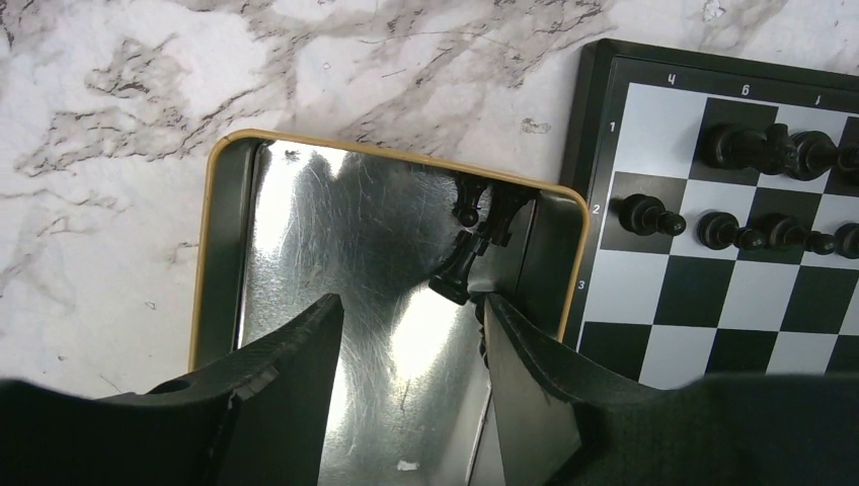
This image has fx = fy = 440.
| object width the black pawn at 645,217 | 1.4 cm |
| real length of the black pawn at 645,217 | 2.4 cm |
